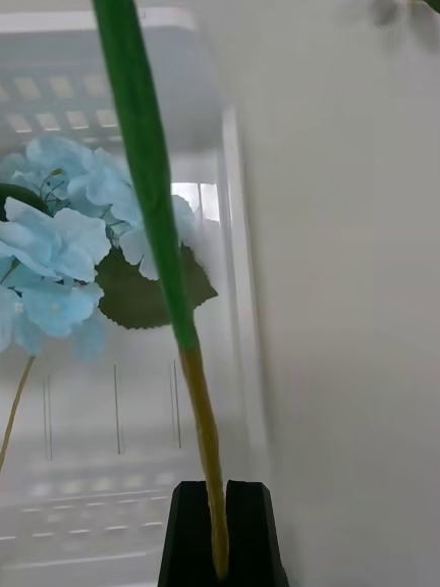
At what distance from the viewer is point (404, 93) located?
0.392 metres

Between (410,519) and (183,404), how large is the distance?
22.2cm

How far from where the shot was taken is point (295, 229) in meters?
0.372

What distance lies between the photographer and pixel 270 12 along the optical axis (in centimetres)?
40.0

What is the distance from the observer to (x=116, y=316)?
1.143 feet

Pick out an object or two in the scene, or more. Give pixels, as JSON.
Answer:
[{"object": "green stem", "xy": [146, 180]}]

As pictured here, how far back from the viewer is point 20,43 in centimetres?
26.7

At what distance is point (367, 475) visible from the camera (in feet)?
1.136

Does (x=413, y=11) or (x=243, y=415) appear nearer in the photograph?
(x=243, y=415)

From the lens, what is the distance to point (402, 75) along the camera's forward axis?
395 millimetres

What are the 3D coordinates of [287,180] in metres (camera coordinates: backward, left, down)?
(-0.378, -0.064, -0.107)

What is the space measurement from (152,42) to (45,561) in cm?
40.6

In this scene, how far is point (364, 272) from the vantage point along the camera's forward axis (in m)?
0.369

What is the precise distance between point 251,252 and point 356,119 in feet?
0.558

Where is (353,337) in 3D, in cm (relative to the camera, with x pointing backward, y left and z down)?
(-36.1, -12.2, 4.0)

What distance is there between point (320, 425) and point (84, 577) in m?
0.236
